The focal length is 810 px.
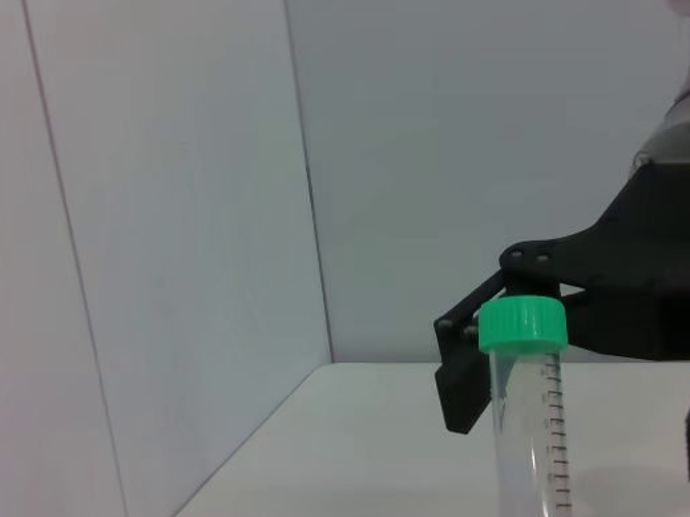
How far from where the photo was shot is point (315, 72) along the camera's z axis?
794 mm

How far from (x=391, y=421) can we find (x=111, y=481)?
272 millimetres

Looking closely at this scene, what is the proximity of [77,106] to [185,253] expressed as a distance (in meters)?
0.150

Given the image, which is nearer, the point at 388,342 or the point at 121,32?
the point at 121,32

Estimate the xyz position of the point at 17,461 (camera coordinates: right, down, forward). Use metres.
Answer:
(-0.179, 0.112, 0.446)

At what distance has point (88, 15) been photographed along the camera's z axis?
0.507 meters

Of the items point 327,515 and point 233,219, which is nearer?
point 327,515

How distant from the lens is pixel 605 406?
0.703 m

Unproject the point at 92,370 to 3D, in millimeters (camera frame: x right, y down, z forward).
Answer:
(-158, 70, 507)

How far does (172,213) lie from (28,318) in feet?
0.527

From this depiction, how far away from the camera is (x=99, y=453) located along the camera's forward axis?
51.2cm

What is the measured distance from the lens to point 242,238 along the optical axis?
2.287 feet

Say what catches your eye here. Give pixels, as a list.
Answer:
- tube [529, 453]

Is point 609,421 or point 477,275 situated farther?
point 477,275

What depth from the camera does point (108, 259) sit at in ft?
1.715

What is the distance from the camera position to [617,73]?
0.713 meters

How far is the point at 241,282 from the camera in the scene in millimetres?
694

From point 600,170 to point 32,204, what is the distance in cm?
49.8
